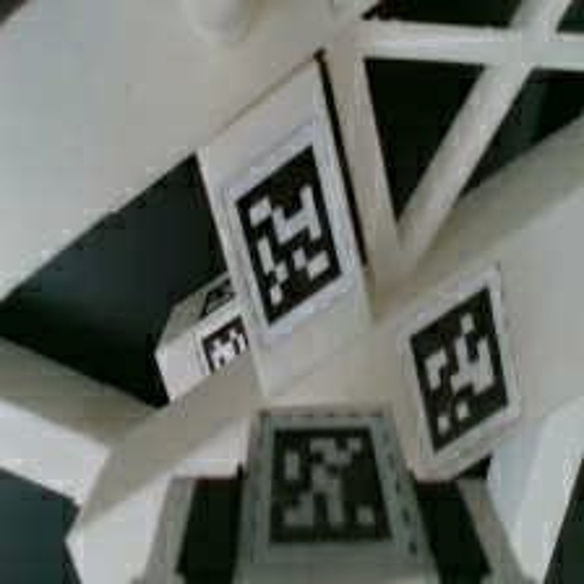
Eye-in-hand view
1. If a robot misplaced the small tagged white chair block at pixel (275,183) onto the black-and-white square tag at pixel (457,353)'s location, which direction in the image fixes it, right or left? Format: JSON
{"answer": "left"}
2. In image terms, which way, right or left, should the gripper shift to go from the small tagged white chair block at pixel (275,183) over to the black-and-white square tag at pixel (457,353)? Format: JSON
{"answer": "right"}
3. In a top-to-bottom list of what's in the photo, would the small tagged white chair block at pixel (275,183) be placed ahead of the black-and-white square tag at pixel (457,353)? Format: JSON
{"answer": "yes"}
